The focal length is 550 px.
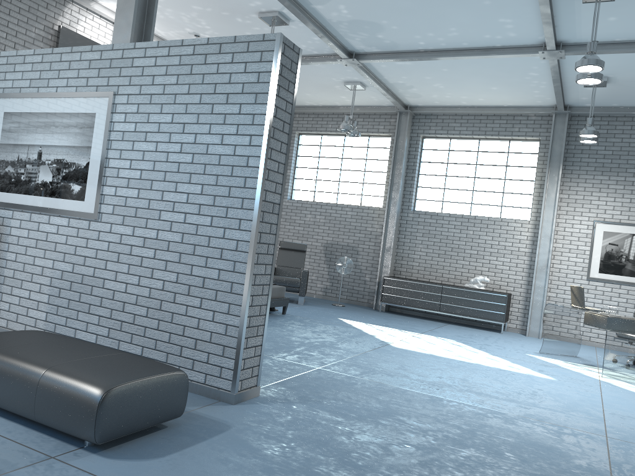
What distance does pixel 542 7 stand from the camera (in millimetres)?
5747

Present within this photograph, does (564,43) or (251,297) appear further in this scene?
(564,43)

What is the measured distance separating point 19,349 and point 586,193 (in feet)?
29.6

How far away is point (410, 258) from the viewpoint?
1068 cm

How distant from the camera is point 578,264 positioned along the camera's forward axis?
30.8 ft

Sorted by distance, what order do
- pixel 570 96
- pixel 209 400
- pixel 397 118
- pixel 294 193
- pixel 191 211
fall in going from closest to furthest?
pixel 209 400, pixel 191 211, pixel 570 96, pixel 397 118, pixel 294 193

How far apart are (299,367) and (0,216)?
296 cm

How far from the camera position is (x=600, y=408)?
487 centimetres

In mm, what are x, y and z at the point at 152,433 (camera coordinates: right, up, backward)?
(-890, -1058, -2973)

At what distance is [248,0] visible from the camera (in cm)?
679

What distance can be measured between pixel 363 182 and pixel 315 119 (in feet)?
5.80

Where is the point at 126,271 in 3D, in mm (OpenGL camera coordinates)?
(-1443, -250, -4147)

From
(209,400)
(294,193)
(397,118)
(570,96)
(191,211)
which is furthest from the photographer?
(294,193)

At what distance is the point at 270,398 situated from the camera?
3885 millimetres

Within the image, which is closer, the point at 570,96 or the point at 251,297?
the point at 251,297

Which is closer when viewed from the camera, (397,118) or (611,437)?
(611,437)

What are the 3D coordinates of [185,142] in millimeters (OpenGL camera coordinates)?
(-957, 693, -3976)

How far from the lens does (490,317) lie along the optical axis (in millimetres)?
9464

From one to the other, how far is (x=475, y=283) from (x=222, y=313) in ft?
23.0

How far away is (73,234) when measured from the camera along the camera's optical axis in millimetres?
4420

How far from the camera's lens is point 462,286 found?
33.0 ft

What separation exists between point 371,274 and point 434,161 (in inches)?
101

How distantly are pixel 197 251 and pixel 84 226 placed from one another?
114cm
